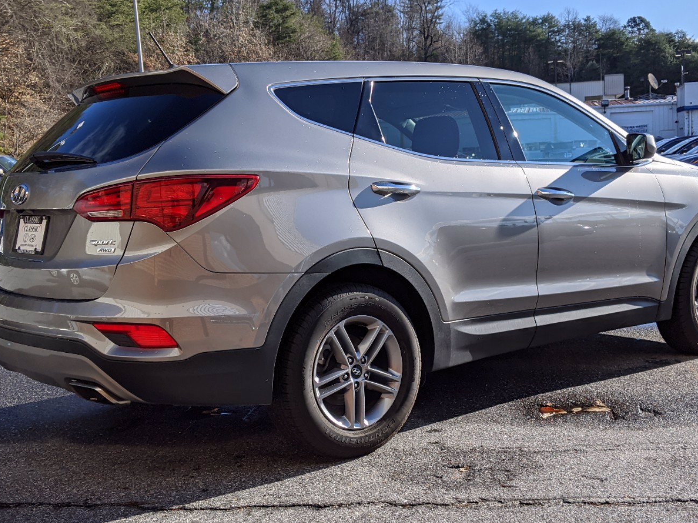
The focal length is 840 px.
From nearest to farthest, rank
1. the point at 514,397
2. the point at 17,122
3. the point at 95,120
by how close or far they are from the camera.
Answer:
the point at 95,120 < the point at 514,397 < the point at 17,122

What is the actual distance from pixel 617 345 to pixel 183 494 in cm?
361

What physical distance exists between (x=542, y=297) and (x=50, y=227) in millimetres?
2448

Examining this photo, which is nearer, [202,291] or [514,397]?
[202,291]

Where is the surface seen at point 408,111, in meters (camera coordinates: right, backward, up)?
(0.29, -4.14, 0.74)

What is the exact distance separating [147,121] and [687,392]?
128 inches

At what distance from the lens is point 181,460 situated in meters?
3.85

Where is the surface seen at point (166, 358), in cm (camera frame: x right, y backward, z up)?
(-72, -334, -38)

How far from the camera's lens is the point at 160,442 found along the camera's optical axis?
4.11m

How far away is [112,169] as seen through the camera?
342 centimetres

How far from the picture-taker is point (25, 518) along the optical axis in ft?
10.7

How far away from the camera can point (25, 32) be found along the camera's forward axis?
121 feet

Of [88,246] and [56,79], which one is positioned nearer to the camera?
[88,246]

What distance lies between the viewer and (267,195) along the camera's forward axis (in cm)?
345

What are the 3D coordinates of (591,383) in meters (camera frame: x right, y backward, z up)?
(1.44, -4.92, -0.73)

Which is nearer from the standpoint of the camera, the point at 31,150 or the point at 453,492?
the point at 453,492

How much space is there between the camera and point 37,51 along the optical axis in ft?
132

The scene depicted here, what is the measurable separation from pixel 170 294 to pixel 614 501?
1.91 metres

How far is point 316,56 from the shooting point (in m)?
72.1

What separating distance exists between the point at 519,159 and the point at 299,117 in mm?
1313

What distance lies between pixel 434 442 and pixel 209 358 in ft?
4.05

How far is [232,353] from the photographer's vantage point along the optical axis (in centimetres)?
339

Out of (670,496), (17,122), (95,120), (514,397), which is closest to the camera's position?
(670,496)
